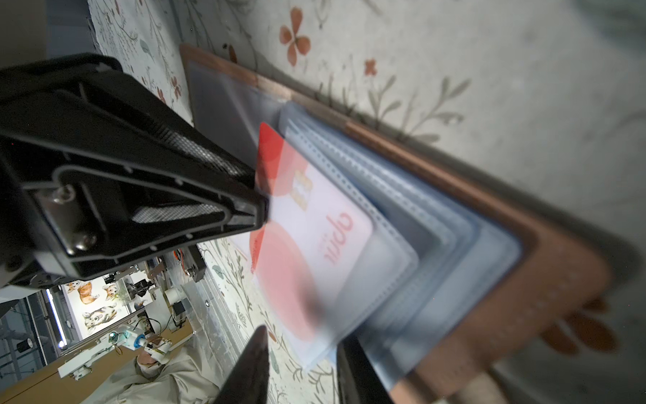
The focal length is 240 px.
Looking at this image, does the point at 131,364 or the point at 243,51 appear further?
the point at 131,364

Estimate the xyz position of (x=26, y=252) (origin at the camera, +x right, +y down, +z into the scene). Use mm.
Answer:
(-107, 17, 79)

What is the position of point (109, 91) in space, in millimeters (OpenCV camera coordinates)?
(-77, -37, 82)

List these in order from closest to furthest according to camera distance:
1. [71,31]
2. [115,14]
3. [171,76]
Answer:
[171,76] < [115,14] < [71,31]

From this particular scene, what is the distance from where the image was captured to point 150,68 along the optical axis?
194 mm

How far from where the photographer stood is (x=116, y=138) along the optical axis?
7.7 cm

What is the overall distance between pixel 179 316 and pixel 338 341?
78.6 cm

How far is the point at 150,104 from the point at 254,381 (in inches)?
3.84

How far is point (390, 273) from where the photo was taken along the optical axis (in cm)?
6.9

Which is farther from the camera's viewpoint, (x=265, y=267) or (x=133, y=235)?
(x=265, y=267)

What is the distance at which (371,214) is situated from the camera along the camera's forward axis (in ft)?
0.226

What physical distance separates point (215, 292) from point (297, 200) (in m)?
0.261

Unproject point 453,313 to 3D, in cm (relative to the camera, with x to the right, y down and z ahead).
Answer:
(3.2, 2.6, 6.3)

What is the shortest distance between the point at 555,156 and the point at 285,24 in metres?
0.077

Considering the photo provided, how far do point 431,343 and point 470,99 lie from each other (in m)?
0.059

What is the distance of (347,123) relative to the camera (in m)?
0.072

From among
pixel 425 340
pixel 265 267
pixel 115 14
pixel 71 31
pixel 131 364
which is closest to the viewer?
pixel 425 340

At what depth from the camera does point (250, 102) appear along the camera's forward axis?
0.101m

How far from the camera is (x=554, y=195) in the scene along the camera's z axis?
4.7 cm

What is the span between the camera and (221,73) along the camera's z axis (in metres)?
0.110

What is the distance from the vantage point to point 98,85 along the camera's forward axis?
81 mm

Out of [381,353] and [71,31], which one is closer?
[381,353]

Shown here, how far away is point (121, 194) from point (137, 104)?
0.108 ft
